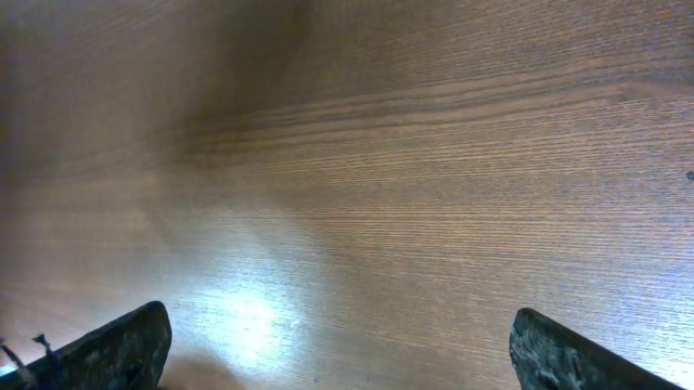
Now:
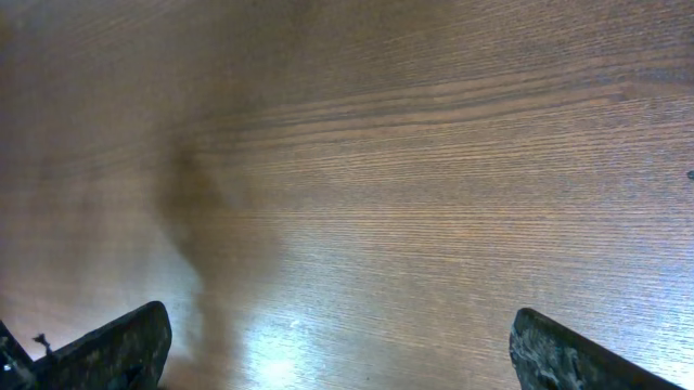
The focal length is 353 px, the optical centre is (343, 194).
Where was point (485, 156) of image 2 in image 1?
[485, 156]
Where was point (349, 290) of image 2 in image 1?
[350, 290]
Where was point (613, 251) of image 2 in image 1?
[613, 251]
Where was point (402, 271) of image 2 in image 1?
[403, 271]
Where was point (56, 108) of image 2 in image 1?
[57, 109]
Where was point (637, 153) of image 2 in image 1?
[636, 153]
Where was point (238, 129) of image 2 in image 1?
[238, 129]
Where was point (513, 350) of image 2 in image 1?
on the gripper
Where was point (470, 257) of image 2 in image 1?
[470, 257]
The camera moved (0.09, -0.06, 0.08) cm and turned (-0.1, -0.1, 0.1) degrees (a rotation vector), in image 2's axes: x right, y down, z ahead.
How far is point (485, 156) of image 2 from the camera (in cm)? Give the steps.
In image 1: (485, 156)
Lens distortion: small
With the camera's turn undone = (485, 156) rotated by (0.1, 0.1, -0.1) degrees = (486, 155)
Parallax in x = 486 - 485 = 1 px, too small to triangulate
Depth by eye ≈ 25.1 cm
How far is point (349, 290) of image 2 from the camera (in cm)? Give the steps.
In image 1: (350, 290)
Lens distortion: small
With the camera's turn undone = (350, 290) rotated by (0.1, 0.1, -0.1) degrees = (351, 289)
Parallax in x = 351 - 349 = 2 px, too small to triangulate
Depth by eye ≈ 31.8 cm
